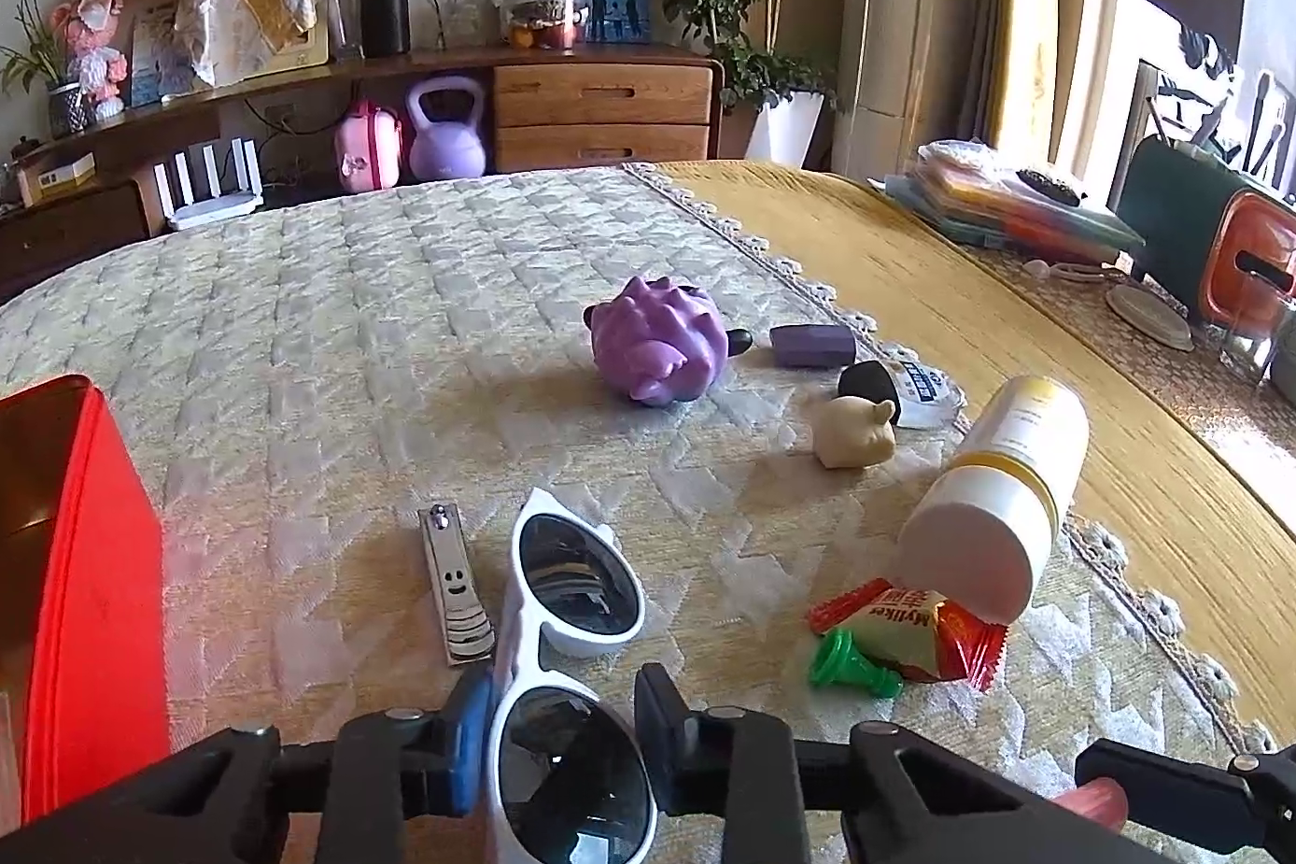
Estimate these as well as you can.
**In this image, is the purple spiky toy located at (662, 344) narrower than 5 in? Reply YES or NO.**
YES

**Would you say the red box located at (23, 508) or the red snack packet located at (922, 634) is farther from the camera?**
the red box

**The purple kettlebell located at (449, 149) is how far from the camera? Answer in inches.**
54.5 in

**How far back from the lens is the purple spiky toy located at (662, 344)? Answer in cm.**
23.8 cm

